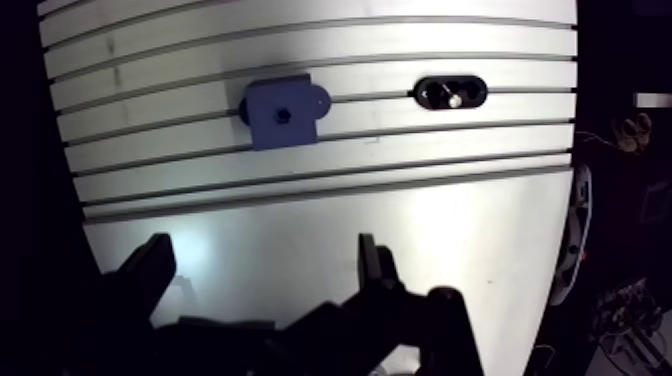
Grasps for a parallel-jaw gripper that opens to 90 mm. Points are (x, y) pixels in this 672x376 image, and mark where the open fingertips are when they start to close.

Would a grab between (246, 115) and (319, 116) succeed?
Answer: Yes

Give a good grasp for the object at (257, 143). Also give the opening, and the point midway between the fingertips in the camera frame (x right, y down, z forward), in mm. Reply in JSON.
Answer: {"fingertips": [[246, 116], [320, 107]], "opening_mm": 90, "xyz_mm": [-58, -103, 446]}

